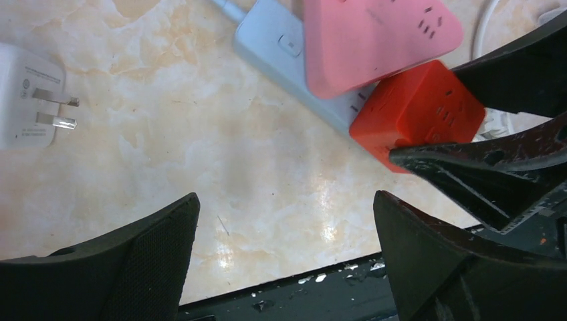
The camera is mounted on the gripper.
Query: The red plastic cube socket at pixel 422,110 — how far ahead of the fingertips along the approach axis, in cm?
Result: 6.1
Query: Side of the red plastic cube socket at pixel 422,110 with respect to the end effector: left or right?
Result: right
